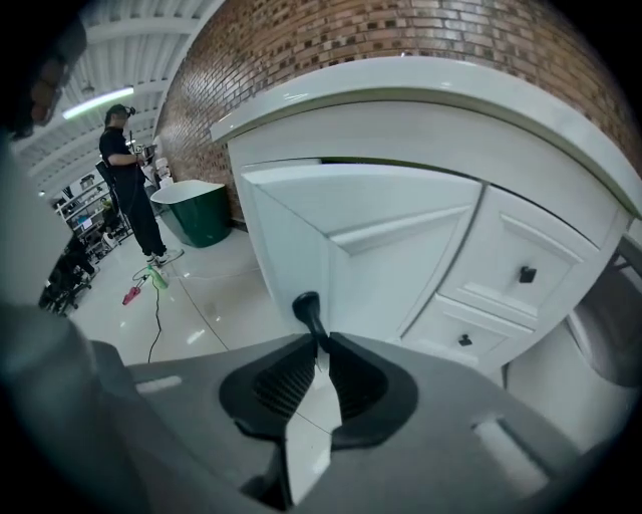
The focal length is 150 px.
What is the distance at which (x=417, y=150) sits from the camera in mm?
168

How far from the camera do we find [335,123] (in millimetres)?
206

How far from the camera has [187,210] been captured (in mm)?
1007

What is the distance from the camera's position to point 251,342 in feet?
1.980

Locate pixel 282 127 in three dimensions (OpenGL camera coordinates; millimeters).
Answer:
(-87, 276, -257)

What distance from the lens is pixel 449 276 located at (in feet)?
0.770

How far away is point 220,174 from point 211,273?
1.034m

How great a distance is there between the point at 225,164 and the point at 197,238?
74.9 cm

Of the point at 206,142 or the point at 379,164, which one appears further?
the point at 206,142

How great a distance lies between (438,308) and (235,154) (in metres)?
0.696

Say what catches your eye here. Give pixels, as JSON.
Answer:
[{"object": "black handle", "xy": [305, 307]}]

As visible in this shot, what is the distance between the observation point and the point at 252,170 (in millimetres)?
373

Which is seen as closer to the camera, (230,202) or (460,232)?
(460,232)

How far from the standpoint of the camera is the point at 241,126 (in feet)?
0.855

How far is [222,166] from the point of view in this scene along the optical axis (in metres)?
1.161

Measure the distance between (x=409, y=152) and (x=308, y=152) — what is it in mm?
187

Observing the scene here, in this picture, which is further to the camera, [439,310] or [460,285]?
[439,310]

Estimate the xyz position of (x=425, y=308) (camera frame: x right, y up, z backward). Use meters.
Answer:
(0.238, -0.119, -0.302)
